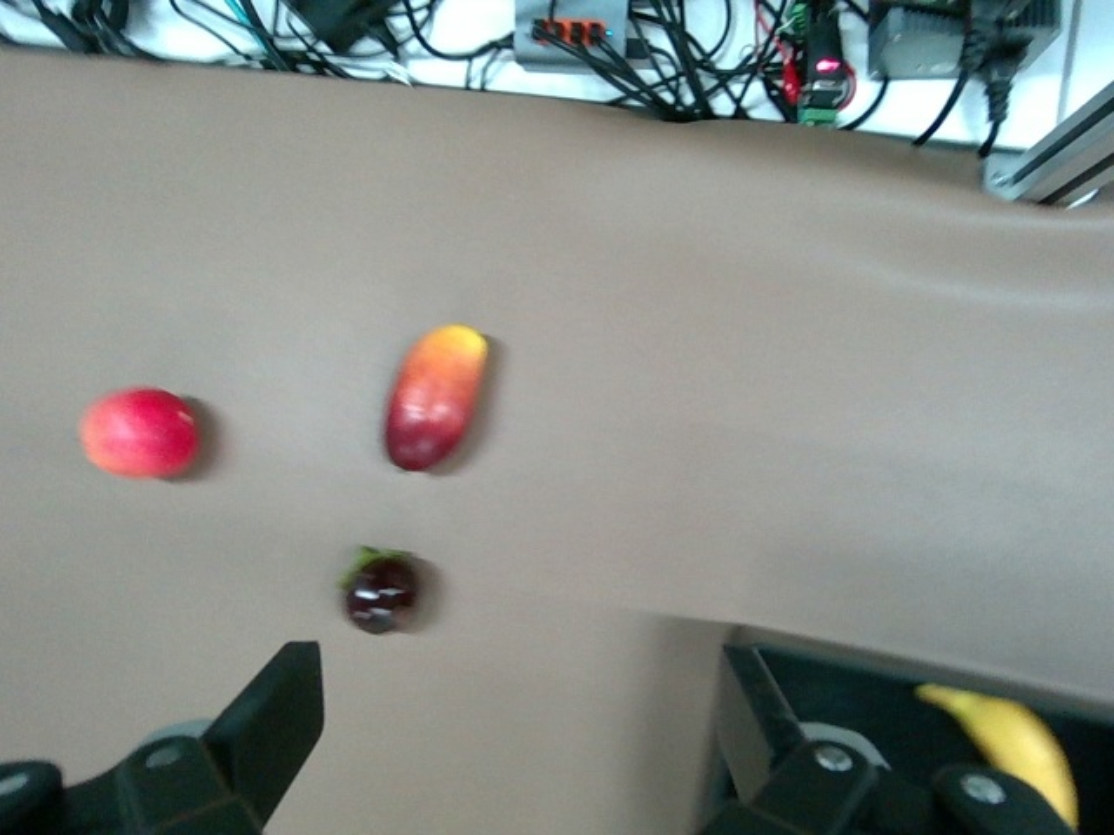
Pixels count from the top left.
- the small dark fruit @ (380, 583) width (real): 5.9 centimetres.
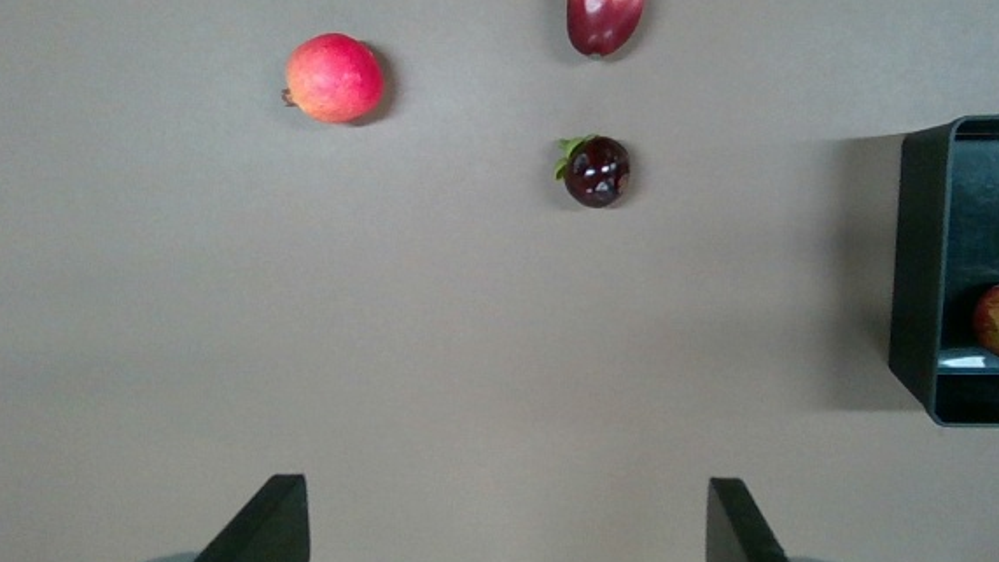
- the red fruit @ (336, 83) width (real): 7.7 centimetres.
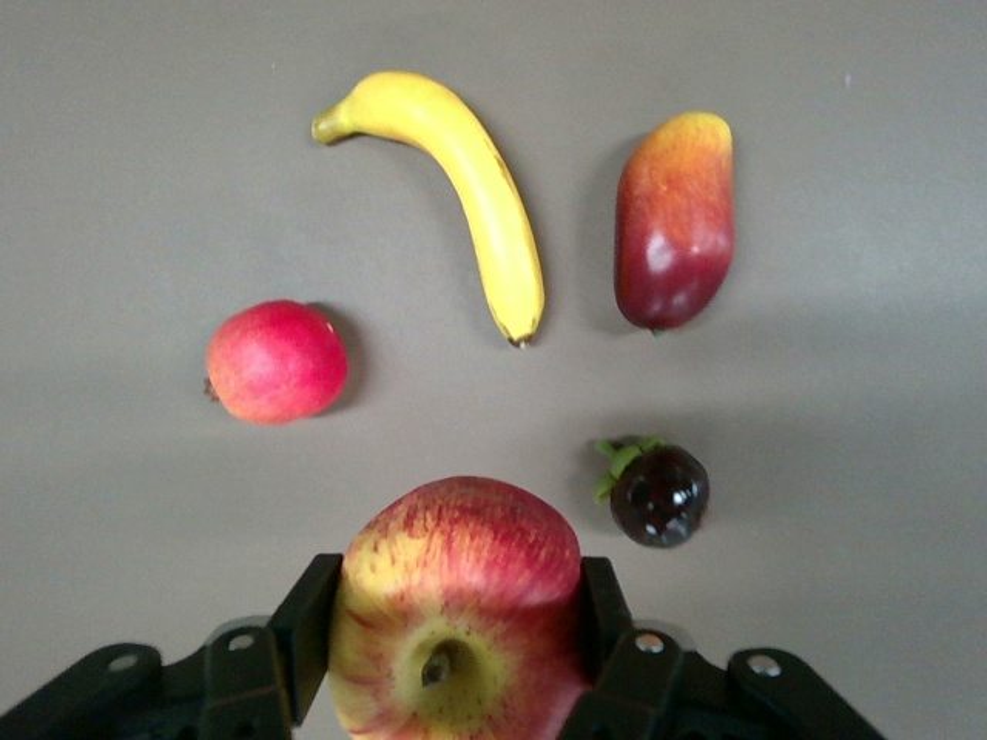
- the plain red fruit @ (275, 355) width (real): 7.8 centimetres.
